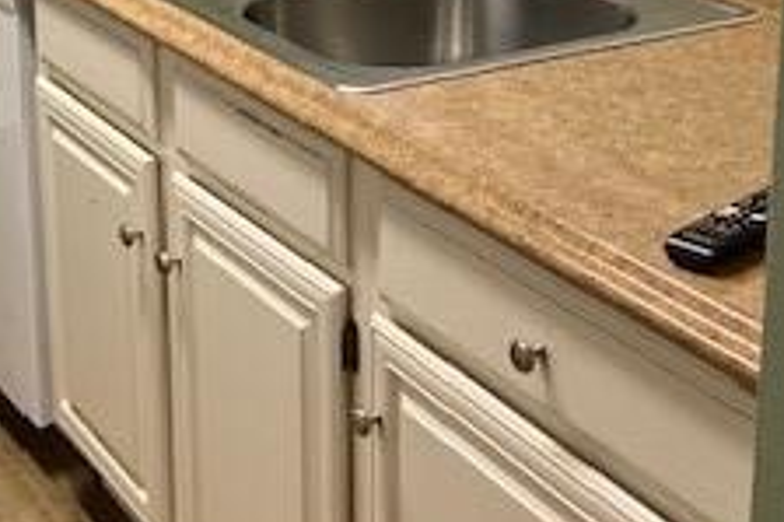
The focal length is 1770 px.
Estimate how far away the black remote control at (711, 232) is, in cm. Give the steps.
Edge pixels: (663, 249), (771, 199)
True size parallel to the image plane ≈ 9.1 cm
Apparent size = √((771 − 663)² + (249 − 199)²) = 119 px
Depth = focal length × true size ÷ apparent size = 1770 × 9.1 ÷ 119 = 135.4 cm
